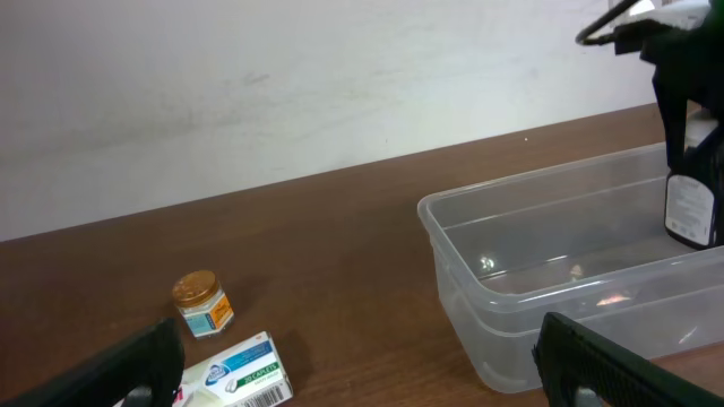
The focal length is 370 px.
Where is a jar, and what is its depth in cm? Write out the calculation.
Location: (199, 297)
Opposite edges: (187, 274), (216, 332)
Size in the image = √((216 − 187)² + (332 − 274)²) = 65 px
True size ≈ 5.8 cm
Depth = focal length × true size / size in the image = 370 × 5.8 / 65 = 33.0 cm
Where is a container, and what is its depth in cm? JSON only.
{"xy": [551, 242], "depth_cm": 34.3}
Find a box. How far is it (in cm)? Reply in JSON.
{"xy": [244, 380], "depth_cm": 25.4}
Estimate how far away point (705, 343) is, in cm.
25.4
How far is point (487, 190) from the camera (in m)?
0.30
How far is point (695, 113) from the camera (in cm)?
25.6
